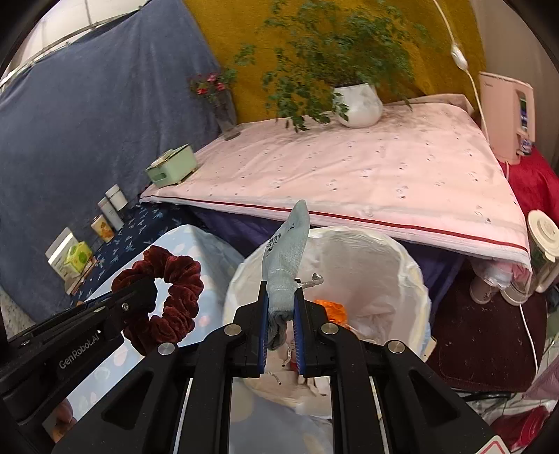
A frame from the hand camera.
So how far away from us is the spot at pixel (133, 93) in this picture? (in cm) around 75.4 centimetres
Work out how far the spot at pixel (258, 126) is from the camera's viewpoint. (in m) around 1.080 metres
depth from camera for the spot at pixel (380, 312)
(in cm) around 33.8 centimetres
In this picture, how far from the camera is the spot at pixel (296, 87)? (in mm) around 520 millimetres
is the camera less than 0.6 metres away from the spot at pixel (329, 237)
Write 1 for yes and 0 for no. 1
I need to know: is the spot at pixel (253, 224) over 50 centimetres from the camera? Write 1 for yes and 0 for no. 1
